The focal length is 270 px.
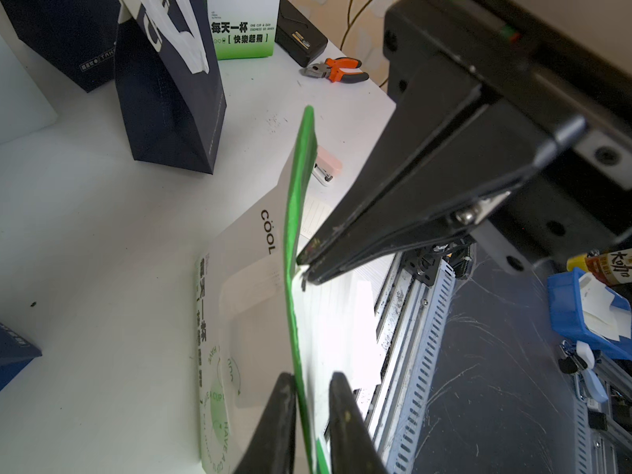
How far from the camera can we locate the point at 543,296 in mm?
592

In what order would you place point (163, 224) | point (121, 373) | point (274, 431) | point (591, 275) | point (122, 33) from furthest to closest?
point (591, 275) > point (163, 224) > point (121, 373) > point (122, 33) > point (274, 431)

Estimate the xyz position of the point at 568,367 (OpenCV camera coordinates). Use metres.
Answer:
(0.497, 0.240, 0.527)

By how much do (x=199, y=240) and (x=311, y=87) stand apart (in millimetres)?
356

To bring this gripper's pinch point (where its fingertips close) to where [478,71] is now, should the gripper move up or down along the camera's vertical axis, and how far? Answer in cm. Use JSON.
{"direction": "up", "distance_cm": 10.2}

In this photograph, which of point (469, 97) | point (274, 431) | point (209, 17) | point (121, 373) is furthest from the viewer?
point (209, 17)

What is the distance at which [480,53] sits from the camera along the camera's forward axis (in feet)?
0.295

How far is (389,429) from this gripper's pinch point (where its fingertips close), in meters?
0.336

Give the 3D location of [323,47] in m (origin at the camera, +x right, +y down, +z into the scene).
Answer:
(0.014, -0.360, 0.536)

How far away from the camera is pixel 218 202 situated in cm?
36.3

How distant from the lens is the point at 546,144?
0.254ft

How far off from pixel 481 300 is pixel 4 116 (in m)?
0.721

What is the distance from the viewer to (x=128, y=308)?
284mm

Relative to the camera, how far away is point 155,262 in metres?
0.308

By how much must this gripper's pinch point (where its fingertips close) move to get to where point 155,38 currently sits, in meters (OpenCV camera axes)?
(-0.129, -0.201, 0.117)

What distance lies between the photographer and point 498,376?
461 mm

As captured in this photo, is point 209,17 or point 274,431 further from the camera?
point 209,17

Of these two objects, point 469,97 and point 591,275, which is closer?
point 469,97

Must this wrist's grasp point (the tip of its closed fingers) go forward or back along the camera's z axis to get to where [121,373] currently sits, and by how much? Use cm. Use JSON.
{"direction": "forward", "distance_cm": 16.9}

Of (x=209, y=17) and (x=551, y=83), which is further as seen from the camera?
(x=209, y=17)

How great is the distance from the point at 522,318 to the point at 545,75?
605 millimetres

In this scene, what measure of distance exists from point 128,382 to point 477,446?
1.573 feet

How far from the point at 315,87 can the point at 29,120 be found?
0.420m

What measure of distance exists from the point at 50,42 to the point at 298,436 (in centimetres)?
44.9

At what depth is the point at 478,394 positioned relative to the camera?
432 mm

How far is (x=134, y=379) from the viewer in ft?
0.877

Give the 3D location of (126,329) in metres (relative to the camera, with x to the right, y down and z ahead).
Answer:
(-0.201, 0.092, 0.277)
